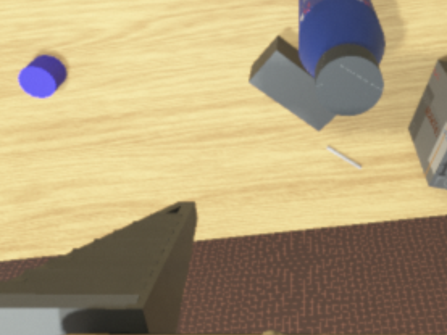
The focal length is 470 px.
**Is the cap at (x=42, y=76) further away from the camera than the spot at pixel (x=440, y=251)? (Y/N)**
N.

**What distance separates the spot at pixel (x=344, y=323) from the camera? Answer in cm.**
The camera is 68.6 centimetres from the spot at pixel (x=344, y=323).

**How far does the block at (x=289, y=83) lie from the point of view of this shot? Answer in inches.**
Its depth is about 12.8 inches.

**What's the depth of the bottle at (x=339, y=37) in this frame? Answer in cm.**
That's 20.5 centimetres.

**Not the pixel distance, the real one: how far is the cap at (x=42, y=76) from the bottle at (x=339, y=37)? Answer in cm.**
They're about 23.5 centimetres apart.

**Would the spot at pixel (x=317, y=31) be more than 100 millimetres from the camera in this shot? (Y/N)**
Y.

